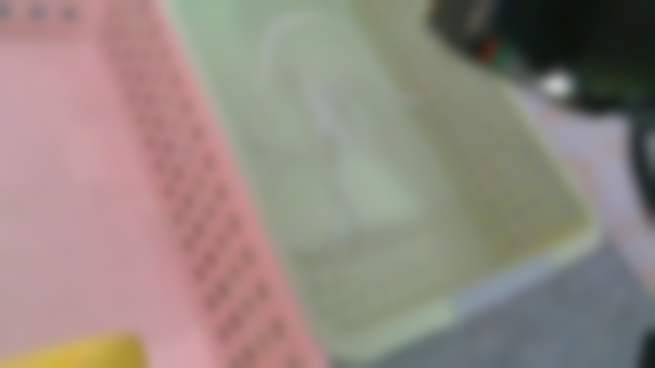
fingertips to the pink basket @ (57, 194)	8.4 in.
